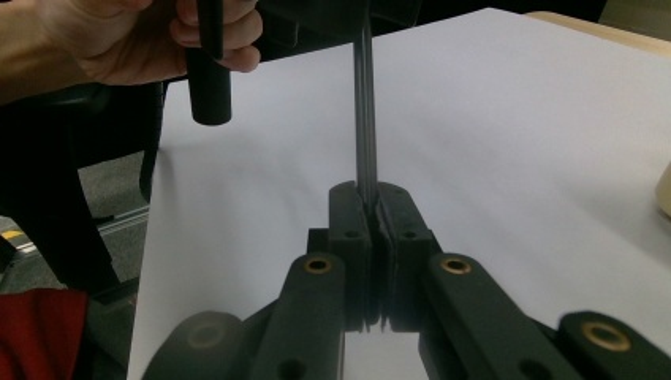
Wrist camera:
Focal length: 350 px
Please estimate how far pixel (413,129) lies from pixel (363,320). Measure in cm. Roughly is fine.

25 centimeters

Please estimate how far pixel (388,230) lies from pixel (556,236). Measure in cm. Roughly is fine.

16 centimeters

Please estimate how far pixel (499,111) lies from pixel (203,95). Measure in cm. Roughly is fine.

25 centimeters

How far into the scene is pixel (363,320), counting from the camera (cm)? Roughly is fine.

8 centimeters

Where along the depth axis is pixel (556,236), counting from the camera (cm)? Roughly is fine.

20 centimeters

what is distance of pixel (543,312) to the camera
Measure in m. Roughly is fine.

0.17 meters

